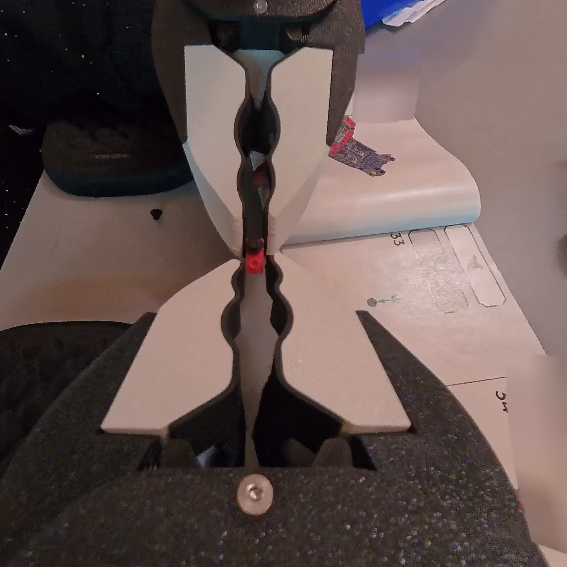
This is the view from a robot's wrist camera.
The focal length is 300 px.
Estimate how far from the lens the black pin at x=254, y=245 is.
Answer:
~5.2 in
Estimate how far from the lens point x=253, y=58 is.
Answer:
~5.8 in
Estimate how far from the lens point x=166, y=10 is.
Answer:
~5.0 in
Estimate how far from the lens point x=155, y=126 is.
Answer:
~8.5 in
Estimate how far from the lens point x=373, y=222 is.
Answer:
~7.5 in
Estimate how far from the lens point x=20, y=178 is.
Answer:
~8.5 in
